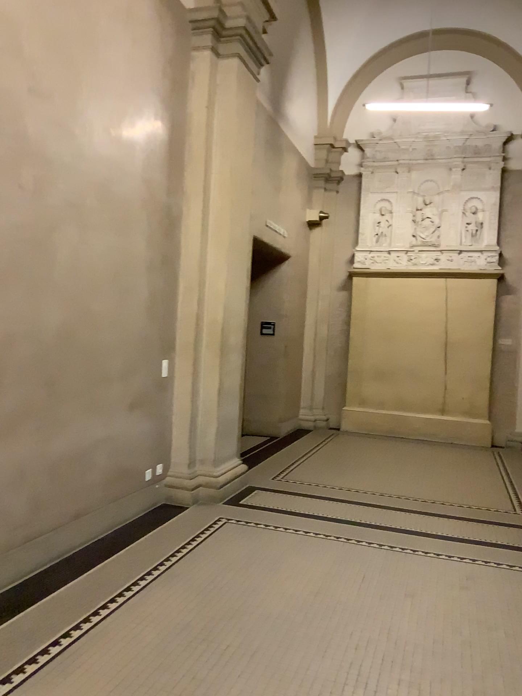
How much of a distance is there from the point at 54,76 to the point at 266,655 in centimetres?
331

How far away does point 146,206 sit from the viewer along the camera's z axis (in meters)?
4.55

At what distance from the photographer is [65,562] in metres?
3.59

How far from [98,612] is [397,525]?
251 cm

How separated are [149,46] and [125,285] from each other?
1872 millimetres

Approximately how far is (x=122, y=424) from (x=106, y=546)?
0.90 m

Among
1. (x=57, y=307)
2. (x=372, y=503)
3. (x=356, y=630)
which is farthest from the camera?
(x=372, y=503)

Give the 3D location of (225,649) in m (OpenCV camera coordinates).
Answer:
(-0.17, 1.43, 2.72)

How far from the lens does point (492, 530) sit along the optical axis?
457 cm

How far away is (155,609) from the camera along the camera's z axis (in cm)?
306

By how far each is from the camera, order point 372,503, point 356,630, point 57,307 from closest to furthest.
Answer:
1. point 356,630
2. point 57,307
3. point 372,503

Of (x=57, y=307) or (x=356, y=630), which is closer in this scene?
(x=356, y=630)

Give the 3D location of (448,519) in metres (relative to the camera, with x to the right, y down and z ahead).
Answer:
(1.52, 1.42, 4.73)

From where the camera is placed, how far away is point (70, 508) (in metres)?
3.77

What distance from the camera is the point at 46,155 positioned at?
3.33m

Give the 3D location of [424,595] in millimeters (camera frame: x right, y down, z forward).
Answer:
(951, 1464, 3395)

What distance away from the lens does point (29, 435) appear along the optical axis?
335 centimetres

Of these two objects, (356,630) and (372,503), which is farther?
(372,503)

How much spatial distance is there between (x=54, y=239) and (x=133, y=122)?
4.35 ft

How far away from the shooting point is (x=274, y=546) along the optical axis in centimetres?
405

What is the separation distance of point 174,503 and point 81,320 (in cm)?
189

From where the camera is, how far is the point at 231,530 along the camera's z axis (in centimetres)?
433
